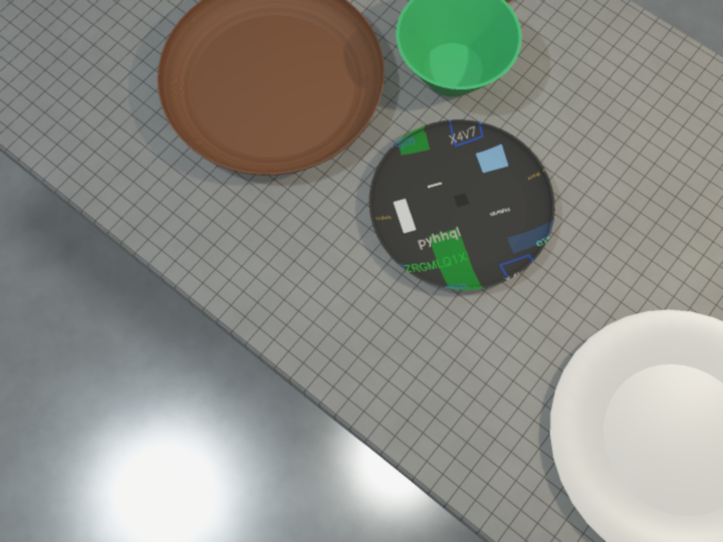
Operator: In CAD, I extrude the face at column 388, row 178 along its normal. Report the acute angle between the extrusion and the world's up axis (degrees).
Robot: 26 degrees.
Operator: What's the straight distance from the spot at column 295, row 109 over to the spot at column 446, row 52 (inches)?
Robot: 7.5 in.
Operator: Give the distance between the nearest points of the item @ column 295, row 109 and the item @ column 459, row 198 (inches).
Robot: 1.4 in.
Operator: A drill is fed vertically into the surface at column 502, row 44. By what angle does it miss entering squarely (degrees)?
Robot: 65 degrees.
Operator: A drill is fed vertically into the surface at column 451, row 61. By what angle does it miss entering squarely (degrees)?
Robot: 0 degrees.
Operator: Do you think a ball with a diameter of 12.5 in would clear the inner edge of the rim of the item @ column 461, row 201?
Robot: Nope.
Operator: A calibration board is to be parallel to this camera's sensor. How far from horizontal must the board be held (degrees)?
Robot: 19 degrees.
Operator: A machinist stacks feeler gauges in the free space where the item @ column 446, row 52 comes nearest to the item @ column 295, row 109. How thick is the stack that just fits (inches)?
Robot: 1.1 in.
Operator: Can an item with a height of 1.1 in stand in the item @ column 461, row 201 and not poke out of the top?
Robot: Nope.
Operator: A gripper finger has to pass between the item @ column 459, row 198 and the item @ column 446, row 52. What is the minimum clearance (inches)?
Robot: 1.1 in.
